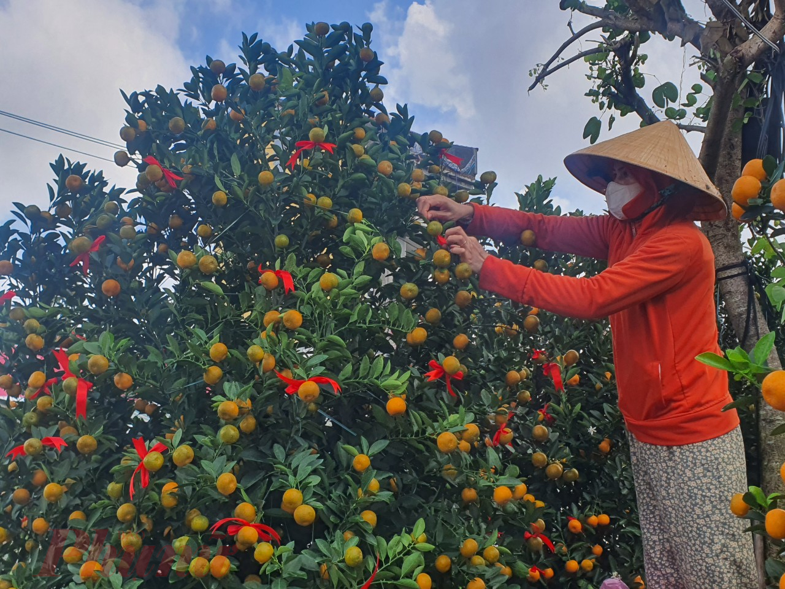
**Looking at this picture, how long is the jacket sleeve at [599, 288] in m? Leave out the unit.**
0.53

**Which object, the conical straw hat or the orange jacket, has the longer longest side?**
orange jacket

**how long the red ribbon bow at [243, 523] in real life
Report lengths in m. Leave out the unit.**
0.14

